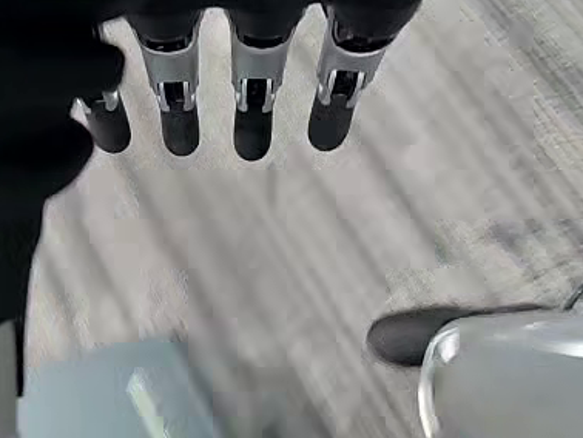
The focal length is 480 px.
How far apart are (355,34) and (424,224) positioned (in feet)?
1.605

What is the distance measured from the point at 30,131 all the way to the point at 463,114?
0.596m

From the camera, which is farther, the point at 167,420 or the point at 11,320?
the point at 167,420

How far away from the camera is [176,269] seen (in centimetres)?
64.4

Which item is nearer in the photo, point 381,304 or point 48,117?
point 48,117

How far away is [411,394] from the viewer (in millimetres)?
562

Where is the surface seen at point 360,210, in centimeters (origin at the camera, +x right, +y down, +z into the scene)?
(7.9, -0.9, 60.2)

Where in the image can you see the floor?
[485,151]

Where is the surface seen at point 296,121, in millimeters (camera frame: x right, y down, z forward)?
(4, -120, 630)

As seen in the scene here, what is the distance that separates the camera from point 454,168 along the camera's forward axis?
0.593 metres

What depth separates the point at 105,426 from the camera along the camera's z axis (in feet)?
1.307

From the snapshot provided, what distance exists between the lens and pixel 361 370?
22.71 inches

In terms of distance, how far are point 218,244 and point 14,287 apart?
57.5 centimetres

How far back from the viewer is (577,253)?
1.844 ft

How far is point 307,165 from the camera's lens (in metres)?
0.621

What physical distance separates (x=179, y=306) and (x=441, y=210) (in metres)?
0.344

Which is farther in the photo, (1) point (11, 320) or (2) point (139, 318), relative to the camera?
(2) point (139, 318)

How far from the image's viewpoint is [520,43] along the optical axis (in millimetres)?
605
